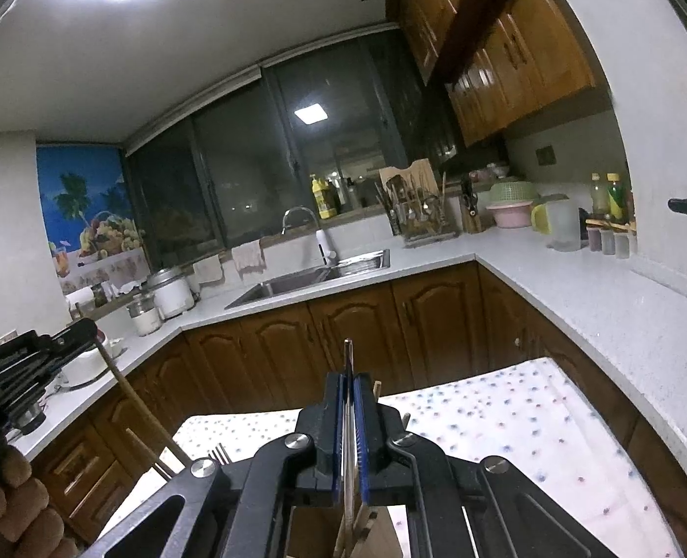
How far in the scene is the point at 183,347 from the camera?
1363mm

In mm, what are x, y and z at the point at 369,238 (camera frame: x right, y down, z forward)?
(141, -226, 1664)

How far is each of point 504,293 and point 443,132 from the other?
4.012 ft

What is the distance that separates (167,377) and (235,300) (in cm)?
52.9

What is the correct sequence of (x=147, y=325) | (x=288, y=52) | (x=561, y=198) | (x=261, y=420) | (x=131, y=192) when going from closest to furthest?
(x=261, y=420) → (x=561, y=198) → (x=147, y=325) → (x=288, y=52) → (x=131, y=192)

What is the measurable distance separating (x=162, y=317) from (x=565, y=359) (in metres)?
1.840

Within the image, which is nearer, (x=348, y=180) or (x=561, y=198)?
(x=561, y=198)

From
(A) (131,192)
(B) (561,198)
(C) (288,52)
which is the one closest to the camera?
(B) (561,198)

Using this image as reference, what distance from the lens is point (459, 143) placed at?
1.615m

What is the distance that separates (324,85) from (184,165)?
114.0 centimetres

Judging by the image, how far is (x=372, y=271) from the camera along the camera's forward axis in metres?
1.246

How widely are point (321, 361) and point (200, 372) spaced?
0.684 meters

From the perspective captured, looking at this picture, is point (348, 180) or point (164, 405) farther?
point (348, 180)

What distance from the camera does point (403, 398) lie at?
1.603 feet

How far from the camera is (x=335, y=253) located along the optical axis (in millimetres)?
1655

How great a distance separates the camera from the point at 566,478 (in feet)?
0.709

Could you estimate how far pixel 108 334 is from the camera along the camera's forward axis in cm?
136.3

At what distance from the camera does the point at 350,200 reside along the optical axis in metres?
1.695

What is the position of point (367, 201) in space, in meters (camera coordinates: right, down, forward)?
(0.135, -0.450, 1.713)

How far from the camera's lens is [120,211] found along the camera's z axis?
1.805 metres

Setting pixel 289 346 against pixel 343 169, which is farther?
pixel 343 169

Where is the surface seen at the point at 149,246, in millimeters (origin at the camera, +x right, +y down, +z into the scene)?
(-1516, -279, 2032)

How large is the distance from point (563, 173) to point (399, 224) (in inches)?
33.41
